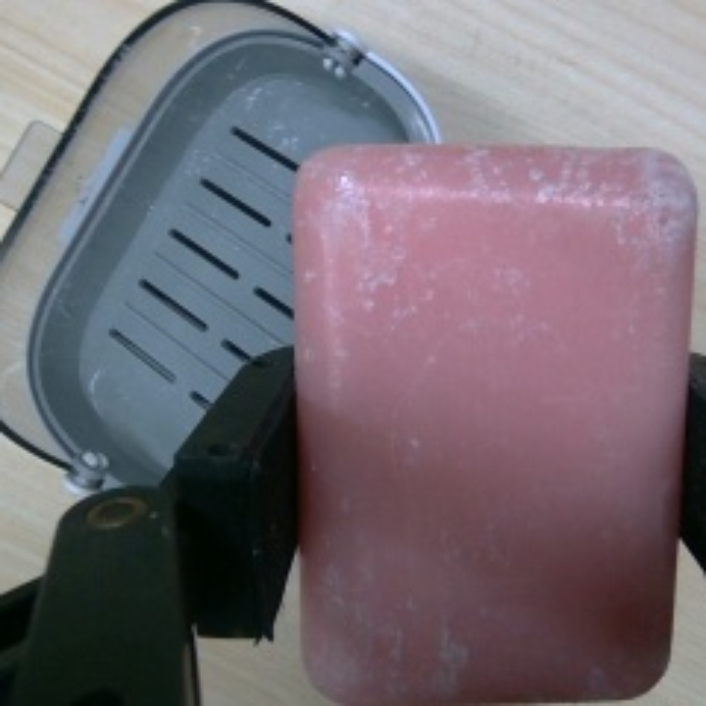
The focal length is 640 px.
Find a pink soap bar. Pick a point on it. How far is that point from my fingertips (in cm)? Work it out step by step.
Where the fingertips would meet: pixel (476, 389), depth ~ 11.2 cm
Pink soap bar: pixel (492, 266), depth ~ 7.5 cm
Forward = object depth - fingertip depth = 7.5 - 11.2 = -3.7 cm
Right of the fingertips ~ -0.1 cm
Down from the fingertips ~ -1.7 cm
Distance = sqrt(forward**2 + right**2 + down**2) = sqrt((-3.7)**2 + (-0.1)**2 + (-1.7)**2) = 4.1 cm
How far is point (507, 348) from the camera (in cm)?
7.6
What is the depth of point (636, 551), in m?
0.080
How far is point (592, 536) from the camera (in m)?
0.079
